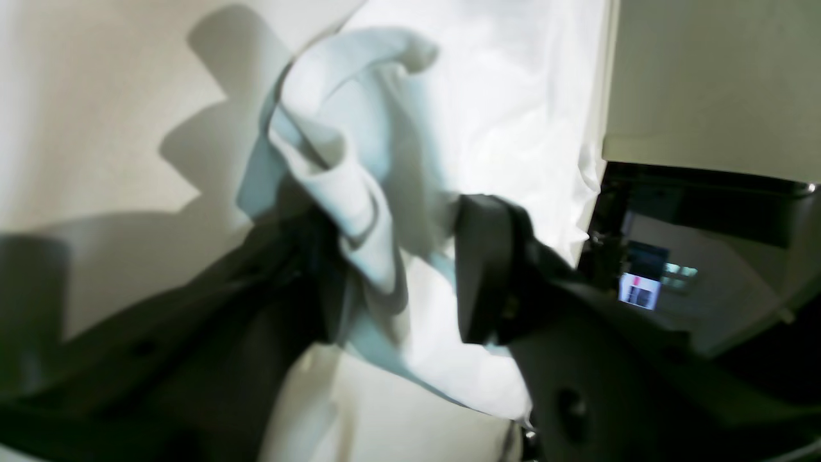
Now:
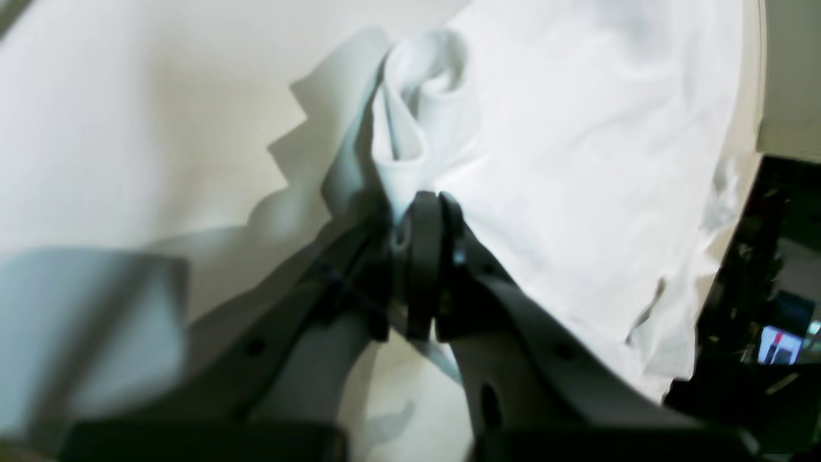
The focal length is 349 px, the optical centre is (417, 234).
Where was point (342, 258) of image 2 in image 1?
on the gripper
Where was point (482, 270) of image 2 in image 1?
on the gripper
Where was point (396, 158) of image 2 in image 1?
moved
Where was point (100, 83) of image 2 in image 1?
out of view
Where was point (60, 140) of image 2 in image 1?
out of view
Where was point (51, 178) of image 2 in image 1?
out of view
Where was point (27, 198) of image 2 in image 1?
out of view
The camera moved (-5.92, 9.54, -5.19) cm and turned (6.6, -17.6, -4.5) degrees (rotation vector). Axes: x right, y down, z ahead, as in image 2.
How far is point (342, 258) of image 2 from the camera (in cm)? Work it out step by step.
Match in image 1: it moves with the camera, so can't triangulate
Depth ≈ 9.0 cm
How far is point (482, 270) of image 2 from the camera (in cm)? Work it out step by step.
Match in image 1: it moves with the camera, so can't triangulate
Depth ≈ 8.6 cm
